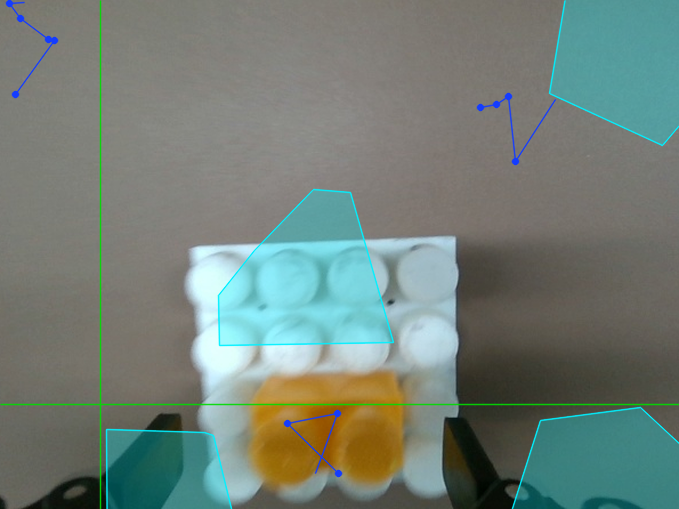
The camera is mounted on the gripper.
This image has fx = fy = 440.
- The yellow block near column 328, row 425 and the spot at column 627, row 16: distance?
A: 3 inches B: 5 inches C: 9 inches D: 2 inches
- C
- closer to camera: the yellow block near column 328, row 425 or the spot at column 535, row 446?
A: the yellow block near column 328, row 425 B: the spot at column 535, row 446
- A
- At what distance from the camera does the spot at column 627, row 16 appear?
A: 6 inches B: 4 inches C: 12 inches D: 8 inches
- D
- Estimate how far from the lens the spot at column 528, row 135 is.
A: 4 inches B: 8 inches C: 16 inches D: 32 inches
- B
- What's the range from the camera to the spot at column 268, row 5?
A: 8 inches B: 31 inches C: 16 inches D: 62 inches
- A
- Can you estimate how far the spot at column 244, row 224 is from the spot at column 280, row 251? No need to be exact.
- 1 inch
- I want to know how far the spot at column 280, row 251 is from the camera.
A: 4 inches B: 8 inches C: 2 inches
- B
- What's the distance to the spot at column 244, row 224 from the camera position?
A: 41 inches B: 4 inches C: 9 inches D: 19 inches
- C
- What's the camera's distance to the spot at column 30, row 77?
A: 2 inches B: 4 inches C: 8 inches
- C
